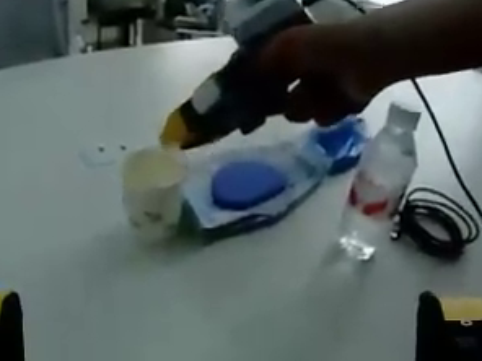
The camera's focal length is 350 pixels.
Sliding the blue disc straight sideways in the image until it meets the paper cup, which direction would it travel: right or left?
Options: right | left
left
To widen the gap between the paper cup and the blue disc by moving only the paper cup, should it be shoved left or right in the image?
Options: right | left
left
